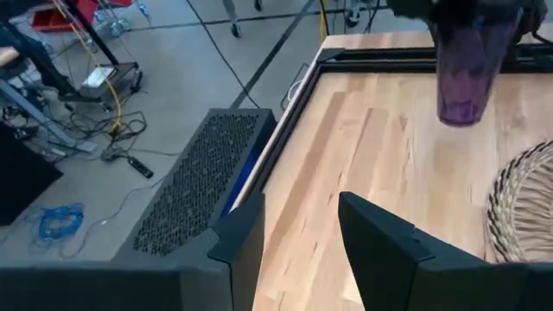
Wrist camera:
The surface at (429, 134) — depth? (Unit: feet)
approx. 1.6 feet

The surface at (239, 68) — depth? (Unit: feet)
approx. 7.9 feet

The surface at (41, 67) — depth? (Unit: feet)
approx. 8.1 feet

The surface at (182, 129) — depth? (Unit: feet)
approx. 6.7 feet

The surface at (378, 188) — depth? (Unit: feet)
approx. 1.5 feet

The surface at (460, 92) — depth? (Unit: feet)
approx. 1.3 feet

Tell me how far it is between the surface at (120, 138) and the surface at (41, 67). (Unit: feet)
approx. 3.7 feet

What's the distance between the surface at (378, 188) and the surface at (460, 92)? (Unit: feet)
approx. 0.6 feet

